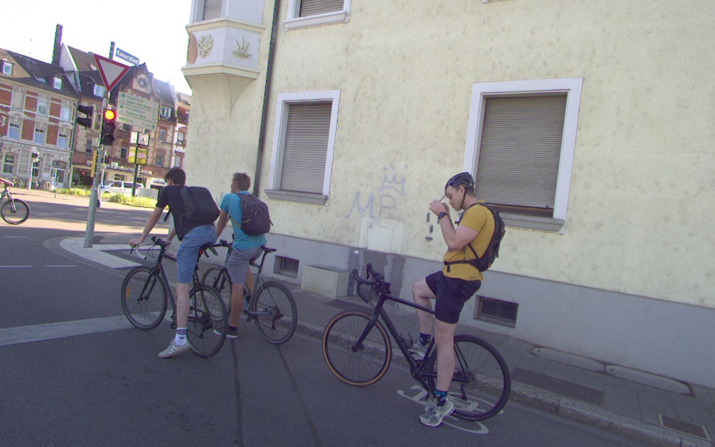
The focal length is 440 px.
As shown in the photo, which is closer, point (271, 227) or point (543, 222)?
point (271, 227)

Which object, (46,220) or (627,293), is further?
(46,220)

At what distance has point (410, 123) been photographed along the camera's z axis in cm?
735

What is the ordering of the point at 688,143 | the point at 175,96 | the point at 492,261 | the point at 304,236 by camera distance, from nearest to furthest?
the point at 492,261, the point at 688,143, the point at 304,236, the point at 175,96

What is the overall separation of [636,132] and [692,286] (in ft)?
6.45

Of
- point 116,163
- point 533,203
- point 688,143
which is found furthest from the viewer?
point 116,163

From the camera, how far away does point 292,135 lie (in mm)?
8853

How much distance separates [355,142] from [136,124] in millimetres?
6128

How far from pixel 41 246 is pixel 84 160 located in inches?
2133

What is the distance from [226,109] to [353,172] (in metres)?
3.63

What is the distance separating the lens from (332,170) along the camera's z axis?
811 centimetres

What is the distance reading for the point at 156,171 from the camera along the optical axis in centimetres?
6411

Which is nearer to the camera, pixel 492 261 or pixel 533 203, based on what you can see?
pixel 492 261

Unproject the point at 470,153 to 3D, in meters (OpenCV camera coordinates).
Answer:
(1.75, -1.05, 6.81)

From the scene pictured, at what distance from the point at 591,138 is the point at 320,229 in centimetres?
463

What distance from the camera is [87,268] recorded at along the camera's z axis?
8095mm

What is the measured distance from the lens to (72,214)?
19.1 metres

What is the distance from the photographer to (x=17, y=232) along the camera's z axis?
37.2ft

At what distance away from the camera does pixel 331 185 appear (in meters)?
8.11

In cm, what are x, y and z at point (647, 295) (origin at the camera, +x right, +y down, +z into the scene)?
(367, 88, 558)

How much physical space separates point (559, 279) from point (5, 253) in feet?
32.0

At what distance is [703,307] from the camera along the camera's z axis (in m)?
5.26

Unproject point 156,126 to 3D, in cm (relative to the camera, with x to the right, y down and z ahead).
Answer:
(-505, -234, 1093)
